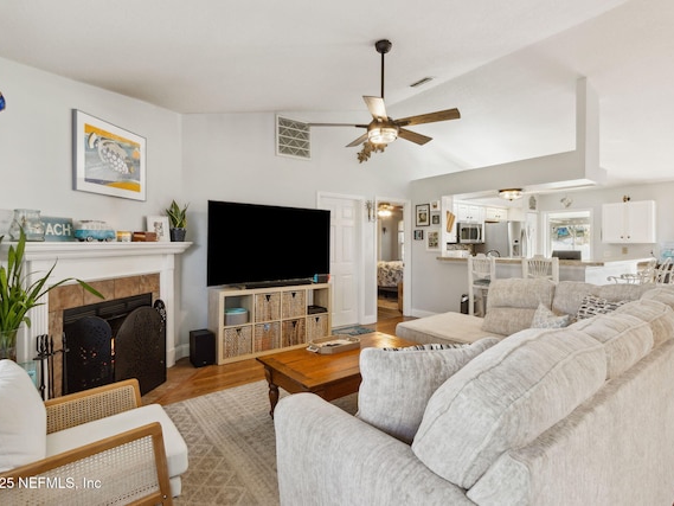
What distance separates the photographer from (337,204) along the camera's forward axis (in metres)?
5.34

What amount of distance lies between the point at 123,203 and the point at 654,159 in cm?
690

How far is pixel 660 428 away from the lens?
1.36 metres

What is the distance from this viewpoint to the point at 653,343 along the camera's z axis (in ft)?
4.73

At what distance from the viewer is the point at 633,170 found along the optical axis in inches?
229

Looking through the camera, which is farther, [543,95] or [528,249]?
[528,249]

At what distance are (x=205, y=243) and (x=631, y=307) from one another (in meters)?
3.83

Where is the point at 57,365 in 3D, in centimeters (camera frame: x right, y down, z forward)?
(-194, 78, 261)

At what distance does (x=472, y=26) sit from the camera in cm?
258

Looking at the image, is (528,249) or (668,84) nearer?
(668,84)

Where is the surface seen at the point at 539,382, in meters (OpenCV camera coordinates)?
(0.49, 0.31, 0.86)

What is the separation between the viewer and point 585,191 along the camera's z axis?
738 cm

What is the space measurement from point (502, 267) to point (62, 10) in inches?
199

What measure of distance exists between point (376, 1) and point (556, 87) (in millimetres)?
2798

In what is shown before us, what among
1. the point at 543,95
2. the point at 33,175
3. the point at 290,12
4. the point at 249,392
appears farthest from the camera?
the point at 543,95

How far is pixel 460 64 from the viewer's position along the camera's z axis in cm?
324

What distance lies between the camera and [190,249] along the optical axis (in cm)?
411

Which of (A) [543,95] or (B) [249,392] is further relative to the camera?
(A) [543,95]

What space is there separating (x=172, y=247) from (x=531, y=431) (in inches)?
134

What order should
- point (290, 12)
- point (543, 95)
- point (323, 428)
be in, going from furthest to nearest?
point (543, 95) → point (290, 12) → point (323, 428)

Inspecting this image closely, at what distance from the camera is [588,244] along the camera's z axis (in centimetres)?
744

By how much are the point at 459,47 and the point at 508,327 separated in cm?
235

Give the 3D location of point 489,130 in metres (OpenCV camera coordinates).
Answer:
(2.29, -1.82, 5.36)
